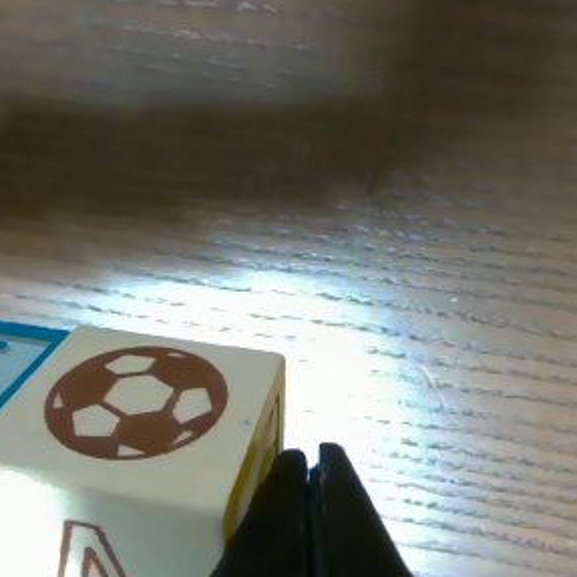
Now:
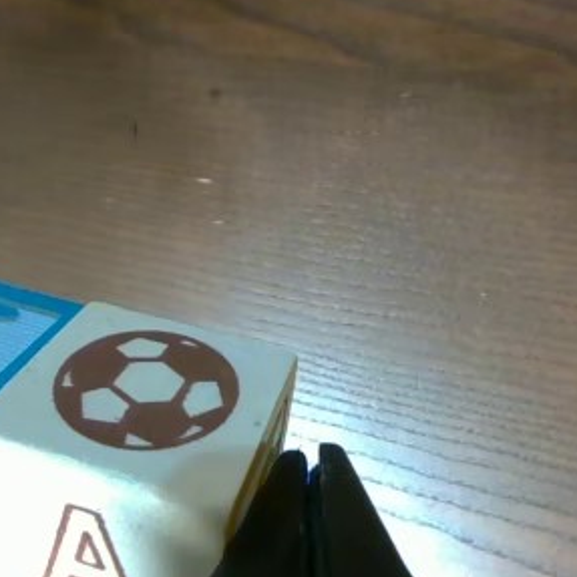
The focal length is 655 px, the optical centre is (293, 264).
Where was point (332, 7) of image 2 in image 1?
out of view
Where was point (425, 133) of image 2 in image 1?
[344, 3]
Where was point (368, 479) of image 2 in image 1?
hidden
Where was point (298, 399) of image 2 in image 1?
hidden
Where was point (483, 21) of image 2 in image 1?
out of view
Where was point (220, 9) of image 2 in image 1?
out of view
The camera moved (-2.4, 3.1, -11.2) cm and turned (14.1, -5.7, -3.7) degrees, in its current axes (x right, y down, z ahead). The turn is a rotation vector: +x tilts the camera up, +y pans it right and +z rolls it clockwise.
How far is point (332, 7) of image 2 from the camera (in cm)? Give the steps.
In image 1: out of view, so can't triangulate
Depth by eye ≈ 24.7 cm
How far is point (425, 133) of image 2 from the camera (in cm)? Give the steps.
In image 1: (344, 3)
Lens distortion: small
Without the rotation = (344, 3) rotated by (-14.1, 5.7, 3.7) degrees = (416, 180)
Shift in y = 180 - 133 = 47 px
Pixels from centre = 180 - 264 = -84 px
Depth = (focal length × move down - pixels from centre × move ahead) / shift = (655 × 3.1 - (-84) × (-11.2)) / 47 = (2030.5 - 940.8) / 47 = 1089.7 / 47 = 23.2 cm
